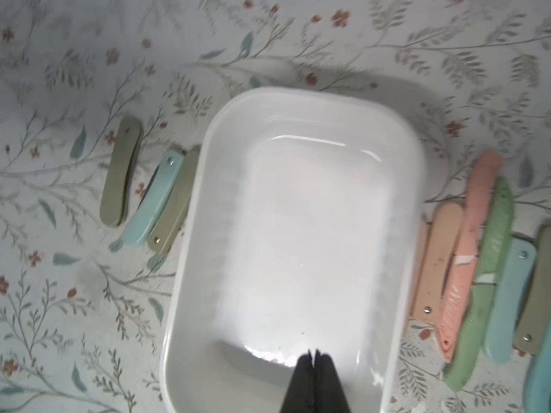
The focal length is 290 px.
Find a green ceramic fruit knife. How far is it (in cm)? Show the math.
Location: (500, 222)
Edge pixels: (455, 390), (509, 186)
Size in the image = sqrt((509 - 455)**2 + (390 - 186)**2) = 211 px
Physical size ~ 16.9 cm
Depth = focal length * physical size / size in the image = 290 * 16.9 / 211 = 23.2 cm
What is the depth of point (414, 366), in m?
0.256
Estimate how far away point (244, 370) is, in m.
0.261
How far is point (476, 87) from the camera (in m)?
0.264
